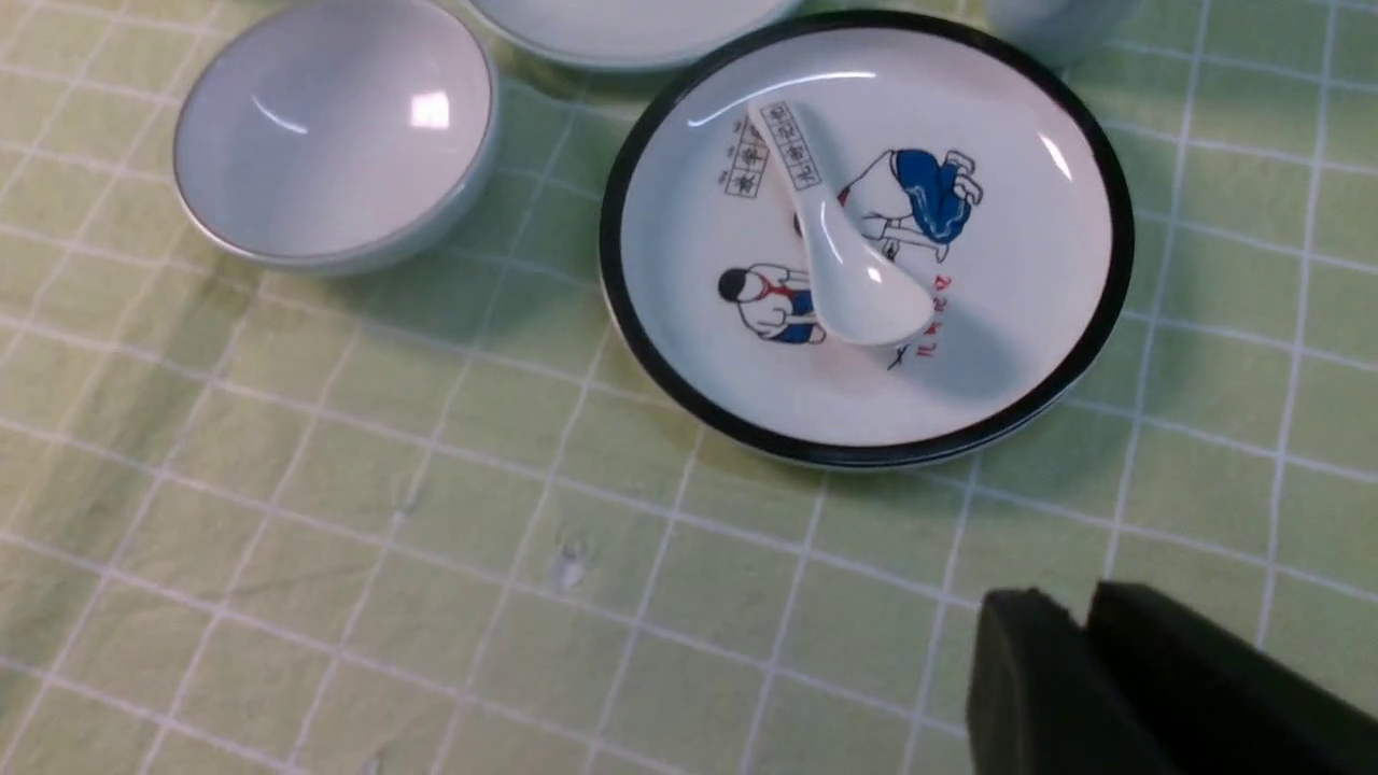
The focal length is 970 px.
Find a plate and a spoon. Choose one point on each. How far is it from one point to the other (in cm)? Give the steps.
Plate: pixel (964, 152), depth ≈ 37.5 cm
Spoon: pixel (873, 305), depth ≈ 33.6 cm
Difference in the image plane ≈ 7.5 cm
Depth difference = 37.5 - 33.6 = 3.9 cm
Distance = √(difference in the image plane² + depth difference²) = √(7.5² + 3.9²) = 8.5 cm
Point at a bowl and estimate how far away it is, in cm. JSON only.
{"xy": [337, 122], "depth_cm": 42.3}
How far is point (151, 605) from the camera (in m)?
0.35
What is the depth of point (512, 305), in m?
0.38
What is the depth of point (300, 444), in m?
0.37
